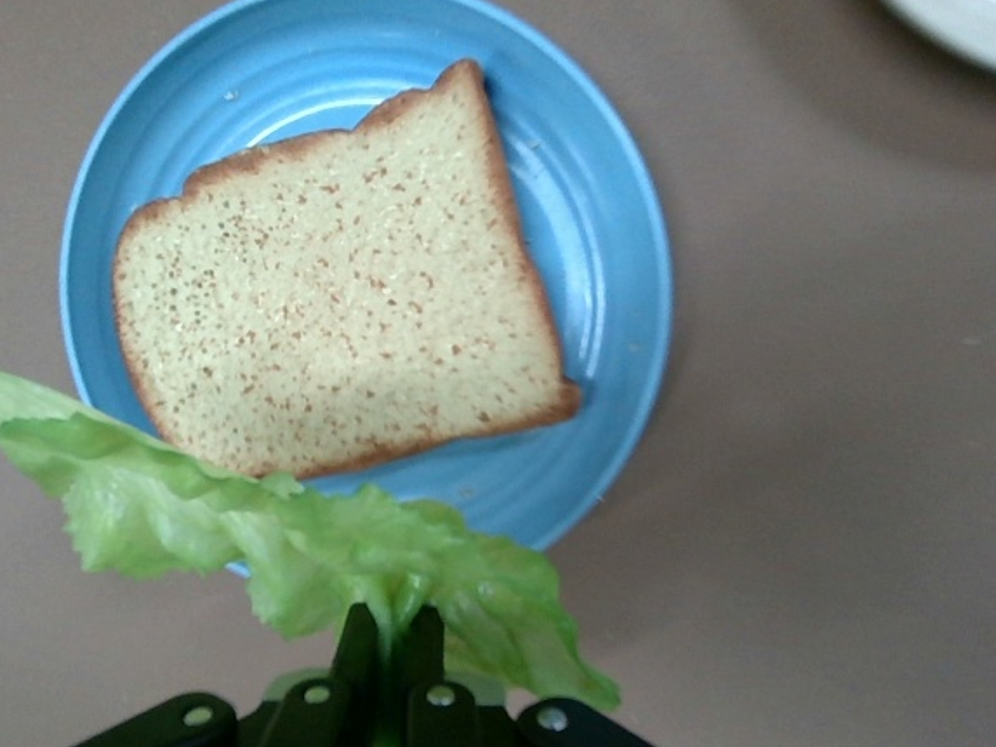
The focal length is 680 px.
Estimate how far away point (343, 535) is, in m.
0.15
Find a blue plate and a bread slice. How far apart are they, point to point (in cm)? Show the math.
Blue plate: at (294, 59), depth ≈ 21.7 cm
Bread slice: at (332, 304), depth ≈ 21.8 cm
Difference in the image plane ≈ 8.1 cm
Depth difference = 21.8 - 21.7 = 0.1 cm
Total distance = sqrt(difference in the image plane^2 + depth difference^2) = sqrt(8.1^2 + 0.1^2) = 8.1 cm
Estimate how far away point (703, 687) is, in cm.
24.9
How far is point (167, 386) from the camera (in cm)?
23.0
